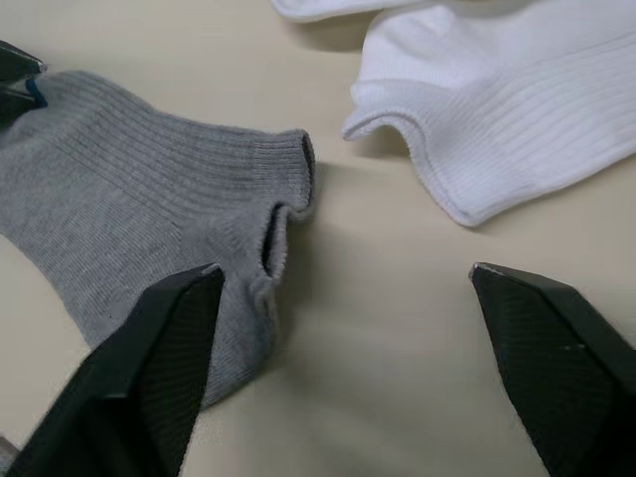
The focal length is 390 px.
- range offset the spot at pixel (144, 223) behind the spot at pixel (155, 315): 7.3 cm.
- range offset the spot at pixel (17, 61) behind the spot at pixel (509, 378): 11.0 cm.
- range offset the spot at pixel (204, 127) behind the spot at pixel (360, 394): 4.4 cm.
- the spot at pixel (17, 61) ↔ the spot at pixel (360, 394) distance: 22.7 cm.
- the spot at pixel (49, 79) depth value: 18.4 cm.
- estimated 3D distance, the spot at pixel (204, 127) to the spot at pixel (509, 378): 12.9 cm.
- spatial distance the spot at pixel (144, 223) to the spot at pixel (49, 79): 10.7 cm.
